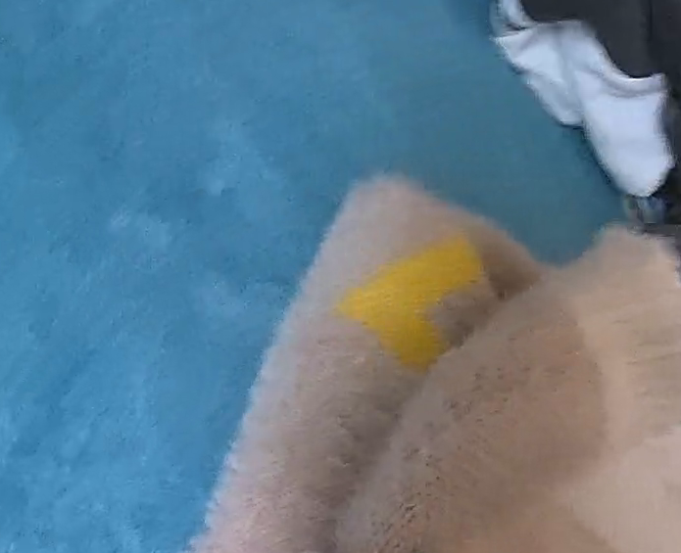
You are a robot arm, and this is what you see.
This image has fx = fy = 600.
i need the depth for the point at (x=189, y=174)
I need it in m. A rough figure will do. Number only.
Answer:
0.16
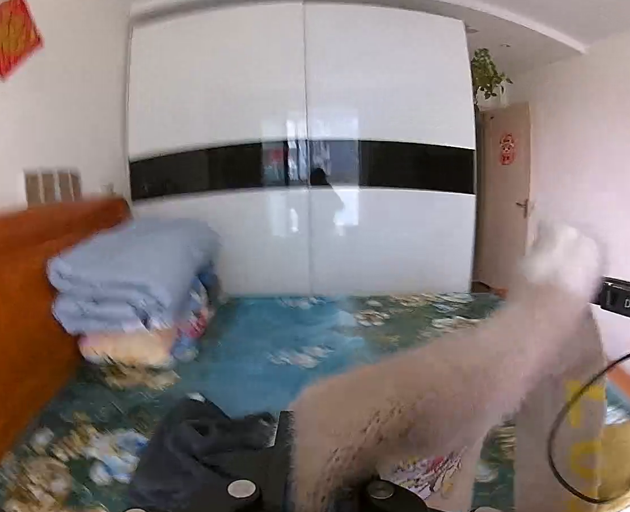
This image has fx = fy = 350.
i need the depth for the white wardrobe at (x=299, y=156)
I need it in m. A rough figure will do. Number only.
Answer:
1.94
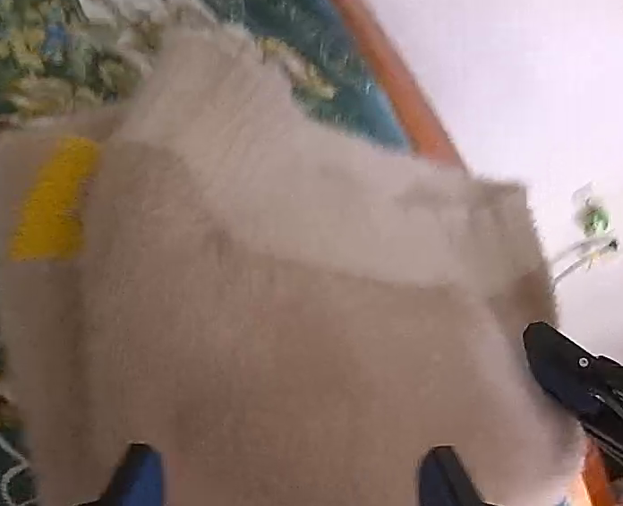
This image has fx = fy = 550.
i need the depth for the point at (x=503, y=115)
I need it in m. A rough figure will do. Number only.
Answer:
1.92
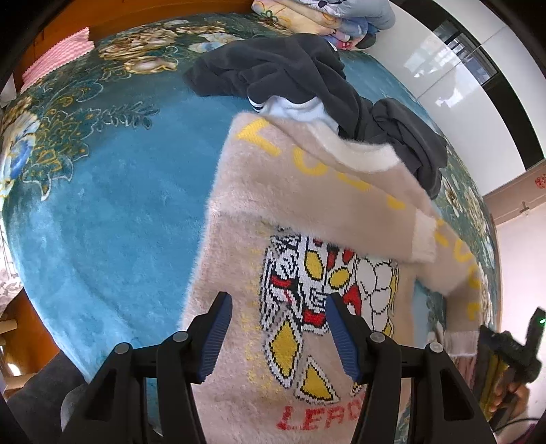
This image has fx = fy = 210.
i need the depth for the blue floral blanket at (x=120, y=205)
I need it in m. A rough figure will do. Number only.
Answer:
0.17
